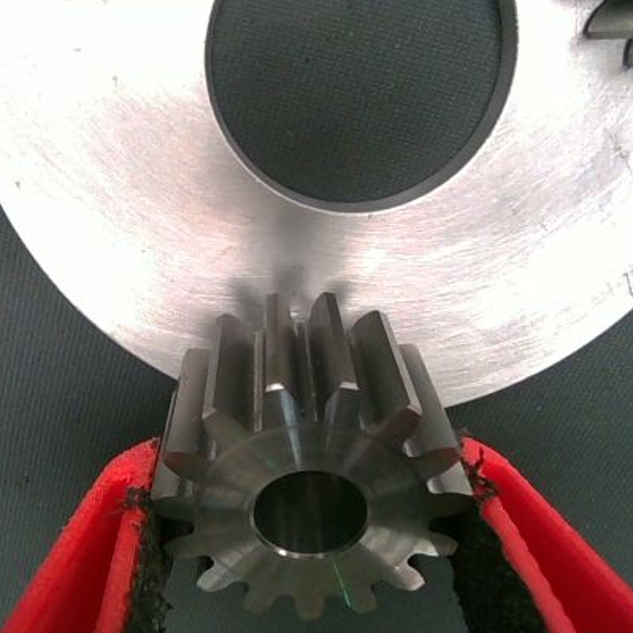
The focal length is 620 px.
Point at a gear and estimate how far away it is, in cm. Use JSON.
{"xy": [310, 468], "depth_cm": 7.7}
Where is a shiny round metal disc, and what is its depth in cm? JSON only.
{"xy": [602, 167], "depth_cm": 10.9}
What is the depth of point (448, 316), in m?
0.120
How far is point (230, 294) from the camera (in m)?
0.120
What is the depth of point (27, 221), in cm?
11.7
